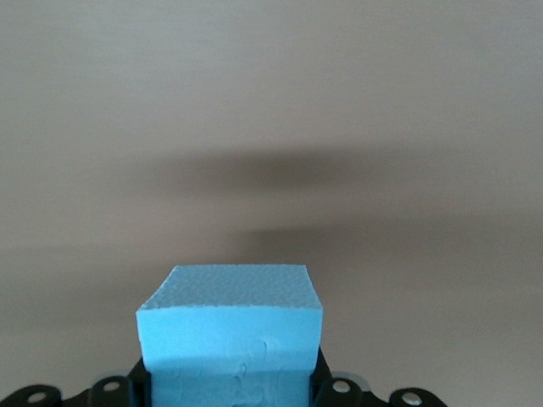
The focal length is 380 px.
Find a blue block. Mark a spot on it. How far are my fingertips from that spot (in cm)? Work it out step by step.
Where the fingertips would meet: pixel (236, 350), depth ≈ 16.4 cm
Blue block: pixel (230, 334), depth ≈ 11.6 cm
Forward = object depth - fingertip depth = 11.6 - 16.4 = -4.8 cm
Right of the fingertips ≈ 0.1 cm
Down from the fingertips ≈ -2.3 cm
Distance = √(forward² + right² + down²) = √((-4.8)² + 0.1² + (-2.3)²) = 5.3 cm
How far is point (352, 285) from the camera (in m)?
0.297
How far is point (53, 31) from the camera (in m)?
0.237
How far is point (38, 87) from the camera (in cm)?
24.6
